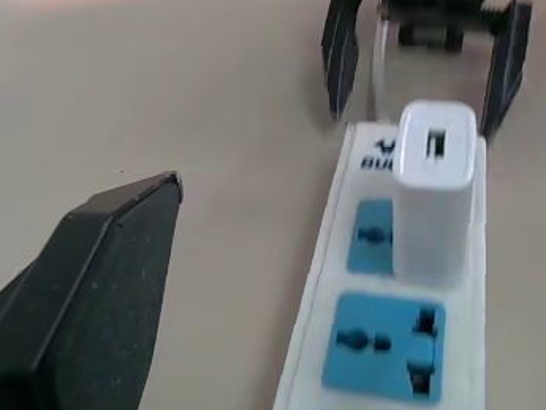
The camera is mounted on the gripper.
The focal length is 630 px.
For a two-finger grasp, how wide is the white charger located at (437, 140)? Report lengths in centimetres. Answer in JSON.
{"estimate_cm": 2.2}
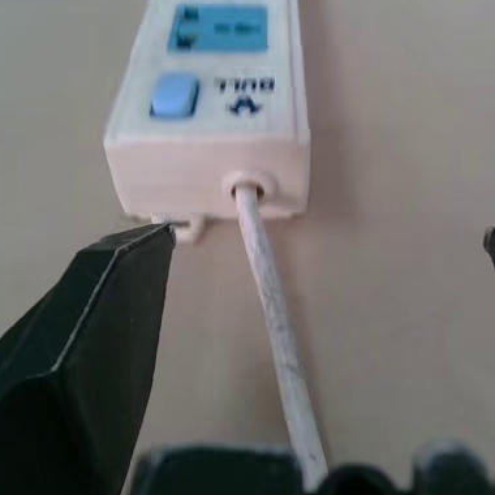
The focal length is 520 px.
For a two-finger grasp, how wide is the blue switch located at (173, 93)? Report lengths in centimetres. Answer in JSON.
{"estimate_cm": 1.3}
